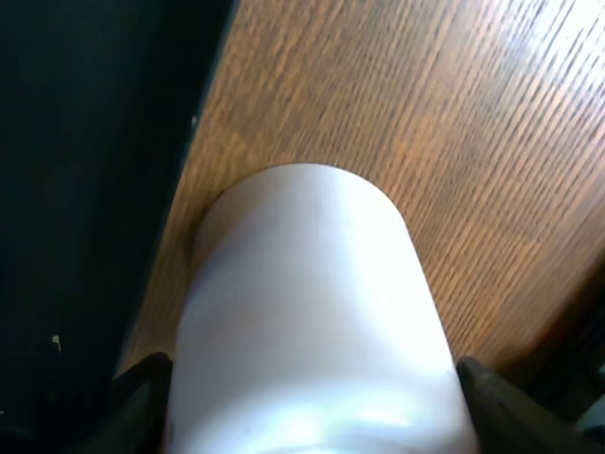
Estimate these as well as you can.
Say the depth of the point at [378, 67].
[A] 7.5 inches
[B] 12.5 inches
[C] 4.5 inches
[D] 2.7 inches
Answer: [C]
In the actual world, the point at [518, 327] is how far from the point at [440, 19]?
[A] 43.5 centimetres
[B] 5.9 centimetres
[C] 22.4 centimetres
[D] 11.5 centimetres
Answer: [D]
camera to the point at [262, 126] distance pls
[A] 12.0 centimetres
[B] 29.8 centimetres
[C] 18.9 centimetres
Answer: [A]
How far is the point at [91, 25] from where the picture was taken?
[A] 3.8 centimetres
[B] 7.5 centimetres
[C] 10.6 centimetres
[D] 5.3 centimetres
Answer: [C]
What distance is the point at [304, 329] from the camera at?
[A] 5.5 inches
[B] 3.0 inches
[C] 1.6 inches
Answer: [B]
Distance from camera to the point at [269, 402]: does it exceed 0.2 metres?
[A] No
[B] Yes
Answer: [A]
